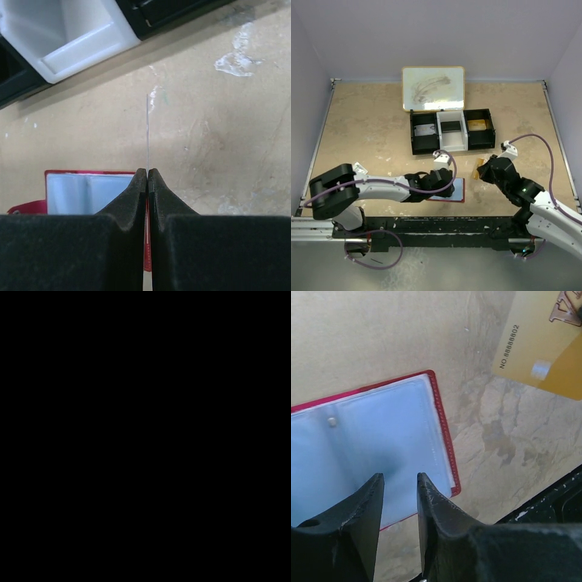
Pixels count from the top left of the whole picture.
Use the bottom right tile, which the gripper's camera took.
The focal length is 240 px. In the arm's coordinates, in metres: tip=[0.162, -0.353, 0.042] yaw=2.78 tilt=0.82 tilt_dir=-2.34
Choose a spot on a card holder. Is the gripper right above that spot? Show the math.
Card holder: pixel (337, 455)
Going straight down, the gripper lands at: (387, 469)
Error right in the picture ≈ -0.035 m
Error up in the picture ≈ 0.013 m
Picture right, in the arm's axes = (cos(yaw), sin(yaw)) = (cos(2.78), sin(2.78)) = (-0.935, 0.354)
Picture up, in the arm's axes = (-sin(yaw), cos(yaw)) = (-0.354, -0.935)
Move = error right × picture right + error up × picture up = -0.035 × (-0.935, 0.354) + 0.013 × (-0.354, -0.935) = (0.028, -0.025) m
New position = tip + move = (0.162, -0.353) + (0.028, -0.025) = (0.190, -0.378) m
Length of the move = √(0.028² + (-0.025)²) = 0.038 m
Lined up (within 0.02 m)? 0.038 ≥ 0.02, so no
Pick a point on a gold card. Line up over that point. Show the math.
Gold card: pixel (543, 352)
Going straight down, the gripper lands at: (387, 469)
Error right in the picture ≈ 0.063 m
Error up in the picture ≈ 0.073 m
Picture right, in the arm's axes = (cos(yaw), sin(yaw)) = (cos(2.78), sin(2.78)) = (-0.935, 0.354)
Picture up, in the arm's axes = (-sin(yaw), cos(yaw)) = (-0.354, -0.935)
Move = error right × picture right + error up × picture up = 0.063 × (-0.935, 0.354) + 0.073 × (-0.354, -0.935) = (-0.085, -0.046) m
New position = tip + move = (0.162, -0.353) + (-0.085, -0.046) = (0.077, -0.399) m
Length of the move = √((-0.085)² + (-0.046)²) = 0.097 m
Lined up already (within 0.02 m)? 0.097 ≥ 0.02, so no
